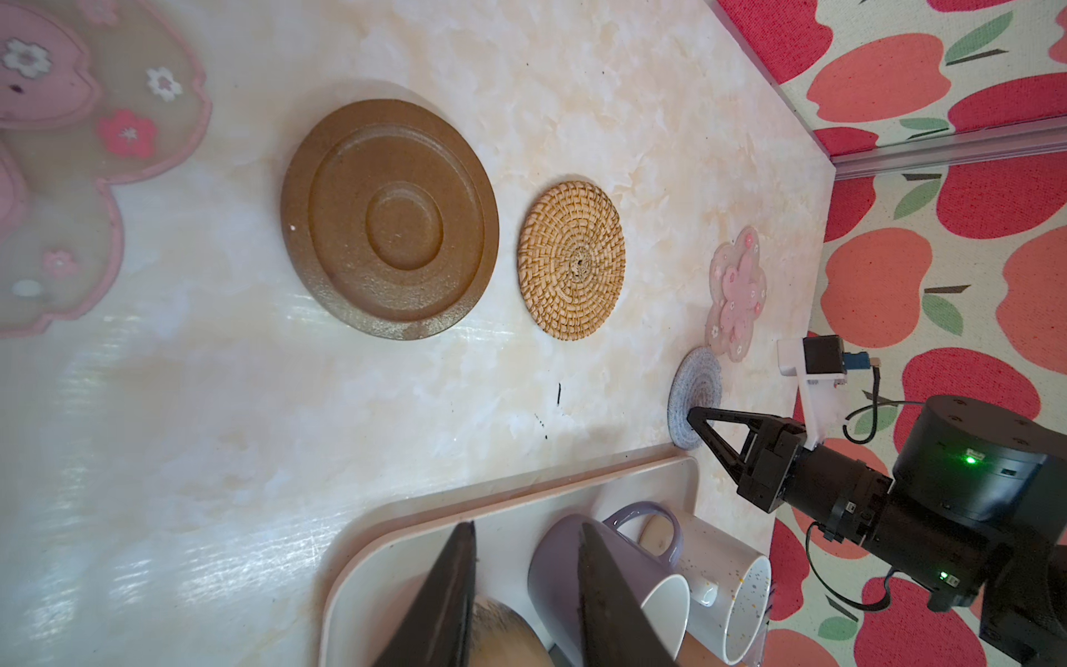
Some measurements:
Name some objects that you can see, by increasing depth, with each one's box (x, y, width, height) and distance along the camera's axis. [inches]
1. brown wooden saucer: [281, 99, 218, 241]; 7.4 in
2. white plastic tray: [319, 456, 379, 211]; 8.2 in
3. purple mug: [527, 501, 163, 166]; 10.4 in
4. woven rattan coaster: [518, 181, 107, 159]; 10.7 in
5. white mug: [640, 510, 131, 155]; 12.2 in
6. pink flower coaster: [705, 226, 62, 136]; 17.7 in

